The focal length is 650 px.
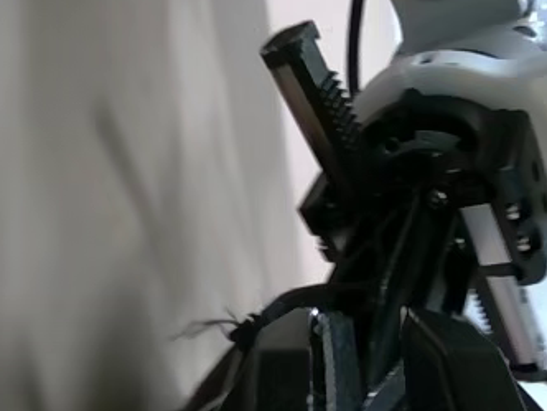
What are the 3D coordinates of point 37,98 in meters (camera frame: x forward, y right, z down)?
(0.169, -0.060, -0.027)

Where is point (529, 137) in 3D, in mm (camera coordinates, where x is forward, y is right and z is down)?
(155, 61, -16)

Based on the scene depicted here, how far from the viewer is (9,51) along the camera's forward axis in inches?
6.35

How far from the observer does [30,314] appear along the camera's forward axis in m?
0.158

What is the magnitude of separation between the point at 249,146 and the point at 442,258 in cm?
15.9

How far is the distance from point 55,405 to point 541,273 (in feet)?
0.413

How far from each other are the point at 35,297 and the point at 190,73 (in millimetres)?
116

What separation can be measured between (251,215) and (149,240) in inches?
3.37

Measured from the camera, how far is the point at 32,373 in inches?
6.18

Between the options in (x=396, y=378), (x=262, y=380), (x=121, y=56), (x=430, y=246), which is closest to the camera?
(x=262, y=380)

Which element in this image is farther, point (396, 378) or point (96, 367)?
point (96, 367)

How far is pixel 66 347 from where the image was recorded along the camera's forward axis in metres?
0.169

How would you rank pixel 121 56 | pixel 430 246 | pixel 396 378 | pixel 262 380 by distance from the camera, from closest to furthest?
pixel 262 380 → pixel 396 378 → pixel 430 246 → pixel 121 56

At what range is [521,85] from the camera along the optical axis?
0.161 m

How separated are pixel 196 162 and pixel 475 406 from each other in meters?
0.192

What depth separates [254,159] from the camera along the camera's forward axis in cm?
29.8

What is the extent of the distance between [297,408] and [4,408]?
10.6 cm

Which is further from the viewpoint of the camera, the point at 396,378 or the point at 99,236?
the point at 99,236

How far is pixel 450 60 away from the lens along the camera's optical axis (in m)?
0.172

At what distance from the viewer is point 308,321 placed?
0.278ft

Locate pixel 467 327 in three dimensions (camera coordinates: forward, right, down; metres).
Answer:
(0.083, 0.025, 0.016)

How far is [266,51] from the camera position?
15.3cm

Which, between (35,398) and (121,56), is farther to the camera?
(121,56)
